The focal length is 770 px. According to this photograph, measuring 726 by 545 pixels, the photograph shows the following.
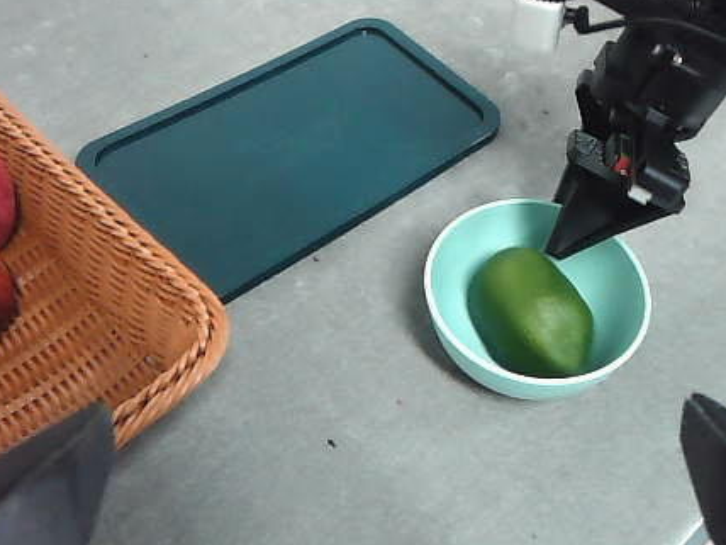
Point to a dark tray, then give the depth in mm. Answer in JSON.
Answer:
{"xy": [285, 148], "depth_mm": 530}

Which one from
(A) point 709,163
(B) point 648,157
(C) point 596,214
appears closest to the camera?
(B) point 648,157

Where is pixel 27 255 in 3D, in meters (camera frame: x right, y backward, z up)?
(-0.198, -0.469, 0.011)

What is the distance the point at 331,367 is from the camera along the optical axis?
437mm

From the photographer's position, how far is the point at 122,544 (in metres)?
0.38

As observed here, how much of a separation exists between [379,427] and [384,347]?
0.05 meters

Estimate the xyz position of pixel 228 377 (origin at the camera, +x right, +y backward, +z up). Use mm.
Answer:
(-74, -434, -58)

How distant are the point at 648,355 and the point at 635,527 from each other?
102 mm

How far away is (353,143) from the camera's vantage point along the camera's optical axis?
533 mm

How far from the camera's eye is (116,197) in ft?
1.65

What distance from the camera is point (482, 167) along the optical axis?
1.730ft

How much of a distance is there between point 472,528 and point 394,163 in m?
0.24

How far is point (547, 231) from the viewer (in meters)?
0.45

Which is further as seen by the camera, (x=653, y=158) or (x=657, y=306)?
(x=657, y=306)

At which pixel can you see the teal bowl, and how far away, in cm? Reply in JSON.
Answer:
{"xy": [441, 294], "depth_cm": 43.3}

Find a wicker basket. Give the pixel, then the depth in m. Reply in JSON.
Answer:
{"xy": [50, 337], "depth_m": 0.438}

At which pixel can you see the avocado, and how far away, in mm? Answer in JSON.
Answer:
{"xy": [533, 313], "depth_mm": 411}

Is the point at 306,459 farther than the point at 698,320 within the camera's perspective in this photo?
No

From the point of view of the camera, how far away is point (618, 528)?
38.6 cm

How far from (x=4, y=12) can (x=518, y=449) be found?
51.8cm

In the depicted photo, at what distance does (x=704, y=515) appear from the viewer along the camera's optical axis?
113 millimetres
